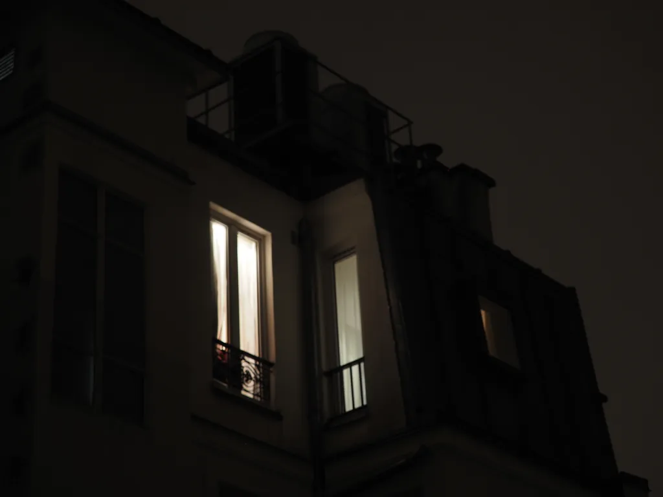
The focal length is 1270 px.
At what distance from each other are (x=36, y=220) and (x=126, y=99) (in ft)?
7.37

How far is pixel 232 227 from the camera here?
14.8 metres

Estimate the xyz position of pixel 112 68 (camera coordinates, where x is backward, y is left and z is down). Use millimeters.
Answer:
(-13609, 2335, -1926)

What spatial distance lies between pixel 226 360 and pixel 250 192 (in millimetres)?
2301

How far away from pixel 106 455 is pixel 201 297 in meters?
2.78

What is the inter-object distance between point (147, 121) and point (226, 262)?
189 cm

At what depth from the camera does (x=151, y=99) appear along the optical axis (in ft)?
45.8

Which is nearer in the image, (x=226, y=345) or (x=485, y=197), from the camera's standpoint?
(x=226, y=345)

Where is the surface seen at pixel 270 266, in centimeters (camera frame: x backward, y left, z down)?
(-1488, 71, 21)

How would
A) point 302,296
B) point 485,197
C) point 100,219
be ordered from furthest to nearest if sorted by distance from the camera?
1. point 485,197
2. point 302,296
3. point 100,219

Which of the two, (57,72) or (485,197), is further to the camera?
(485,197)

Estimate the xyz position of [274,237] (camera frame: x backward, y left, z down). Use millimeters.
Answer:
(-15133, 673, -135)

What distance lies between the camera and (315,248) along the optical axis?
15492 millimetres

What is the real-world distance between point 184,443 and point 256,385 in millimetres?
1917

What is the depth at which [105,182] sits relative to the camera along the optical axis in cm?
1264

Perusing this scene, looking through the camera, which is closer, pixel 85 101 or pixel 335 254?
pixel 85 101

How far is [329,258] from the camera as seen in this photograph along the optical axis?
15.5 meters

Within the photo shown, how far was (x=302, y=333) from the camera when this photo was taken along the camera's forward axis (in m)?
14.8

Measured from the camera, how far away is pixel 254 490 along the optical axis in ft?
43.1

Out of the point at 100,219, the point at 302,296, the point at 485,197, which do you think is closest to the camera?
the point at 100,219

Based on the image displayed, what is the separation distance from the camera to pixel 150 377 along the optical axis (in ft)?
39.8

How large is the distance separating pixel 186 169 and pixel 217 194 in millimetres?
692

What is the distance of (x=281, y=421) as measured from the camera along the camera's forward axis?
13922mm
